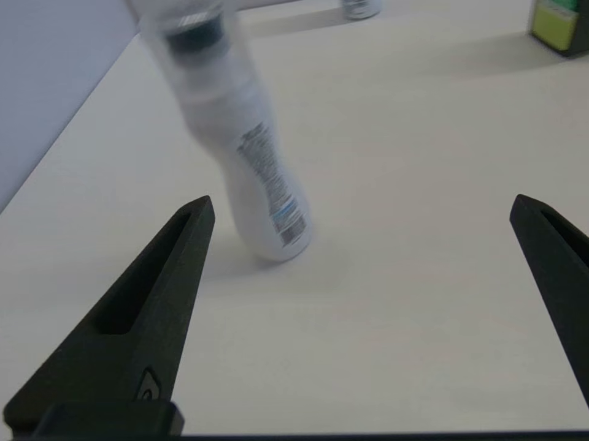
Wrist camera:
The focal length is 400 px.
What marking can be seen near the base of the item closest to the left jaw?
It has a printed label with small dark text and what looks like a barcode.
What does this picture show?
A white bottle stands on a pale surface between the two dark jaws of a gripper, with a few other items in the background.
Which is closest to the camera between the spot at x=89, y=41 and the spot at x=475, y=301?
The spot at x=475, y=301
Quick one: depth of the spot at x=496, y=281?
Approx. 0.214 m
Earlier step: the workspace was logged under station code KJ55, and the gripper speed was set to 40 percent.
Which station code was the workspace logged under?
Station code KJ55
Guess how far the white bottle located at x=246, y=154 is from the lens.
Approx. 0.198 m
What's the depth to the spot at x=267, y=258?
Approx. 0.260 m
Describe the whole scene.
Two black gripper jaws reach in from the left and right over a pale, mostly bare tabletop. A white bottle with printing on it stands toward the left. Farther back are the bottom of another pale item and a dark and green object at the right edge, both cut off by the frame.
